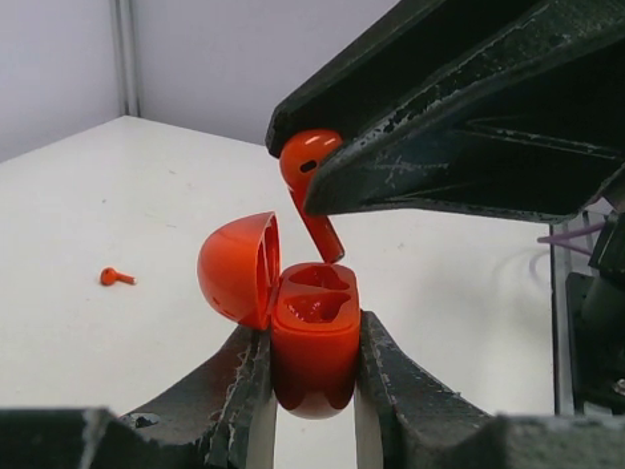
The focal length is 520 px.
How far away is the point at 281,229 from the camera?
61.1 centimetres

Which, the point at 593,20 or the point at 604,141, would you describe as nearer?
the point at 593,20

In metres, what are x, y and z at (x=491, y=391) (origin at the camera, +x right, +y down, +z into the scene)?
(0.144, 0.126, 0.412)

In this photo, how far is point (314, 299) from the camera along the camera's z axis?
4.84 inches

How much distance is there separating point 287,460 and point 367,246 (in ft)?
0.982

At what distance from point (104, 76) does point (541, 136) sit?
34.49 inches

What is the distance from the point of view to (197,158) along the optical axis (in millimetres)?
772

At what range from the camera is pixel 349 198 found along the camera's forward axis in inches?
4.58

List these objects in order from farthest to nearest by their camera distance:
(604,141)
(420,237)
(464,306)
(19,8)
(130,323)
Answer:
(19,8)
(420,237)
(464,306)
(130,323)
(604,141)

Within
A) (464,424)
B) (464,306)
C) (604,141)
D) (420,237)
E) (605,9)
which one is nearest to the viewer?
(464,424)

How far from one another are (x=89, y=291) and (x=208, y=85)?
50.0 centimetres

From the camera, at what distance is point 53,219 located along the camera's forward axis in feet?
1.899

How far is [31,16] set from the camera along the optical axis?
2.330 feet

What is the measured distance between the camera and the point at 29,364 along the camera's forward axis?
390 mm

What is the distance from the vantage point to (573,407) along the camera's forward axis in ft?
1.338

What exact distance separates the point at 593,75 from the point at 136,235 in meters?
0.519

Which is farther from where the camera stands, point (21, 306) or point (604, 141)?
point (21, 306)

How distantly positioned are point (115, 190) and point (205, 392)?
2.031 feet

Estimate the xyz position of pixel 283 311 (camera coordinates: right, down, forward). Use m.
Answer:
(-0.006, 0.017, 0.117)

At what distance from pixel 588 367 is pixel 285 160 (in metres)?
0.423

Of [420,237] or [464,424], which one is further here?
[420,237]

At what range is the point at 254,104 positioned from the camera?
0.857m

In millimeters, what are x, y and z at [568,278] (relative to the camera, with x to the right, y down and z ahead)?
(281, 48, 565)
